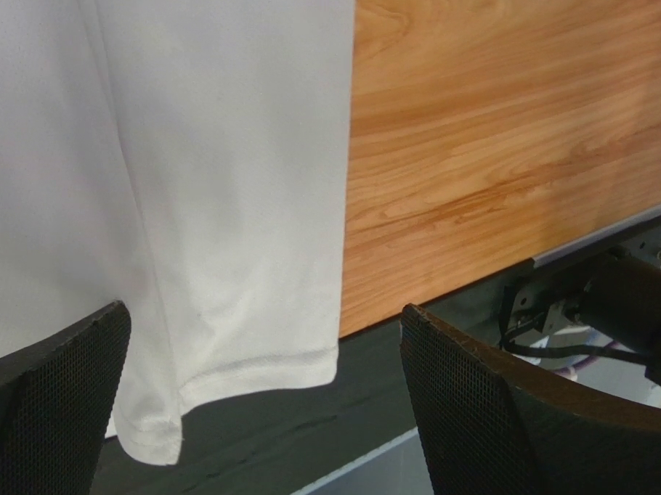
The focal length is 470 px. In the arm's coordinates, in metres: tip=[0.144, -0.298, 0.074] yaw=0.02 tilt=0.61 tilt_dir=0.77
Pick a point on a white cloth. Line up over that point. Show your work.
White cloth: at (70, 145)
Spot straight below the gripper: (193, 234)
Offset right in the picture ≈ -0.042 m
Offset up in the picture ≈ 0.043 m
Picture right, in the arm's axes = (cos(yaw), sin(yaw)) = (cos(0.02), sin(0.02)) = (1.000, 0.020)
Picture up, in the arm's axes = (-sin(yaw), cos(yaw)) = (-0.020, 1.000)
Move = offset right × picture right + offset up × picture up = -0.042 × (1.000, 0.020) + 0.043 × (-0.020, 1.000) = (-0.043, 0.042) m
New position = tip + move = (0.144, -0.298) + (-0.043, 0.042) = (0.101, -0.256) m
Distance to move = √((-0.043)² + 0.042²) = 0.060 m
Lined up before moving (within 0.02 m)? 0.060 ≥ 0.02, so no
